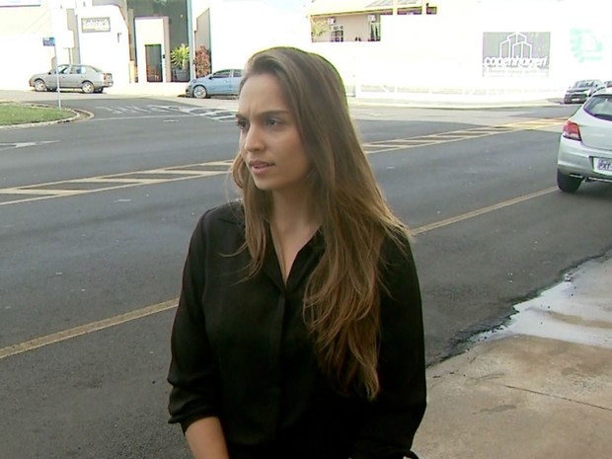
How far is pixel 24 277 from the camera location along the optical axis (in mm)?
6996

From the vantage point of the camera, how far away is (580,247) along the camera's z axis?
8648 millimetres

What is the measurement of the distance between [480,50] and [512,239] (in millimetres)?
34755

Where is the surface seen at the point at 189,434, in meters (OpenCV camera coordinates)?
(-0.30, 0.53, 2.01)

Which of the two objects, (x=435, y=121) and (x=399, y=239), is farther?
(x=435, y=121)

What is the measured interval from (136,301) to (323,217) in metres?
4.75

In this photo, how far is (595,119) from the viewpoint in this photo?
38.9 feet

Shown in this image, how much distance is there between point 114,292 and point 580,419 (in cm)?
395

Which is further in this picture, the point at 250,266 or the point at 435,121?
the point at 435,121

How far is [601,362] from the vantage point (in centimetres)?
518

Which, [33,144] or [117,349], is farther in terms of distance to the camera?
[33,144]

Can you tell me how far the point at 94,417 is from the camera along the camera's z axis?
14.4ft

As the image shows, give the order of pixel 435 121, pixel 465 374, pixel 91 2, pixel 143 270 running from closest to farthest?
pixel 465 374 < pixel 143 270 < pixel 435 121 < pixel 91 2

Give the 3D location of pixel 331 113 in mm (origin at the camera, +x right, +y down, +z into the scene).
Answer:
(61, -281, 1880)

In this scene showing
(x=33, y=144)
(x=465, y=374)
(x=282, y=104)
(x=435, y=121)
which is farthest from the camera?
(x=435, y=121)

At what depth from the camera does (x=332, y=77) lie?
190 cm

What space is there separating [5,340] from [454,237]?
5245 millimetres

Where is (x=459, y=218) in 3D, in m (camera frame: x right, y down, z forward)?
(1.97, -0.14, 10.02)

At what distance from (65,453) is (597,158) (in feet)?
31.8

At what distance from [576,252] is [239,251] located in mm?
7147

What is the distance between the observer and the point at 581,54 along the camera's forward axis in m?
42.7

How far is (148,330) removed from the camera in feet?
18.9

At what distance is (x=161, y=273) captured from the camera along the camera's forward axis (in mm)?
7203
